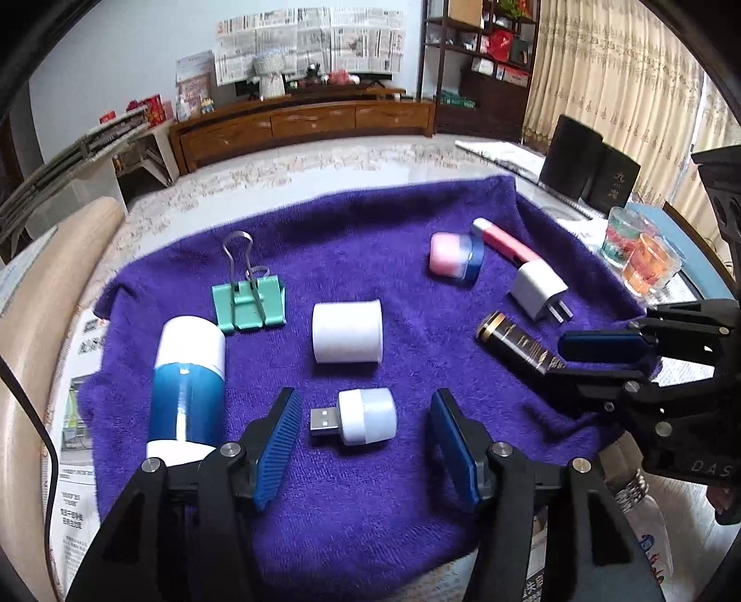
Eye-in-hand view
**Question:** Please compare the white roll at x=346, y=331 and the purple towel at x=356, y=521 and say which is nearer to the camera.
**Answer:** The purple towel

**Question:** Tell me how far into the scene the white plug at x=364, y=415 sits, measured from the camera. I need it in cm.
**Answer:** Approximately 10.3cm

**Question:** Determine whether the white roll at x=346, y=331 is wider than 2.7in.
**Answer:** No

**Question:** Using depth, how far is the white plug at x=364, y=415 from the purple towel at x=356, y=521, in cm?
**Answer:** Approximately 4.5cm

